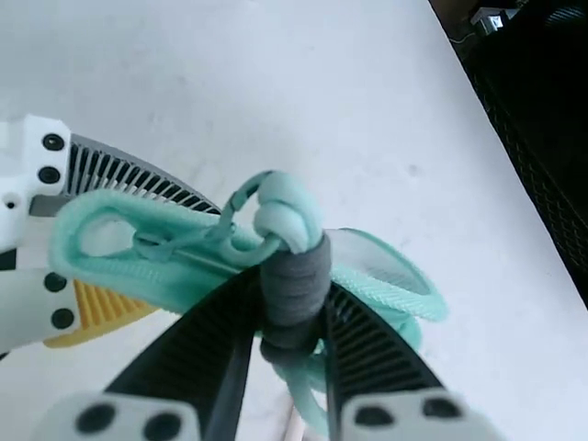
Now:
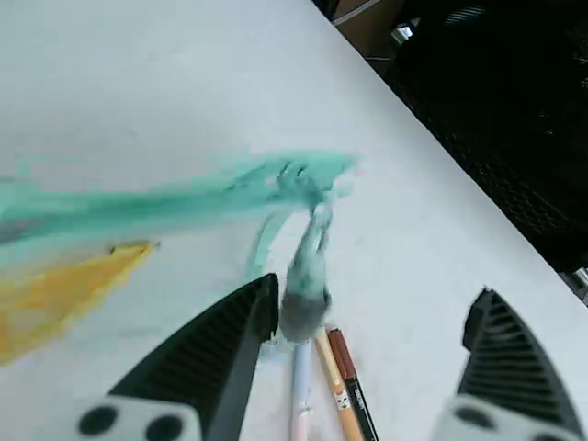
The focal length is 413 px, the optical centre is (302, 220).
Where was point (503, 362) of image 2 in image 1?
on the gripper
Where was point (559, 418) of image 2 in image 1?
on the gripper
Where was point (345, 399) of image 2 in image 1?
hidden
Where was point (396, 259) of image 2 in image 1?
[488, 244]
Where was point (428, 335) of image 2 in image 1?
[493, 336]
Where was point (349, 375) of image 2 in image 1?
hidden
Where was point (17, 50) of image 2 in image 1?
out of view
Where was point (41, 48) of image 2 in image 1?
out of view
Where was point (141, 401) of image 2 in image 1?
on the gripper
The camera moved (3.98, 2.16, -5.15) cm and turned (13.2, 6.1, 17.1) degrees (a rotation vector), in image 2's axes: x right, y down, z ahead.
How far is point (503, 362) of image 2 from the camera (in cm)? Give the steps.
In image 1: it moves with the camera, so can't triangulate
Depth ≈ 9.2 cm
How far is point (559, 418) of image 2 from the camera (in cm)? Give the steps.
In image 1: it moves with the camera, so can't triangulate
Depth ≈ 7.6 cm
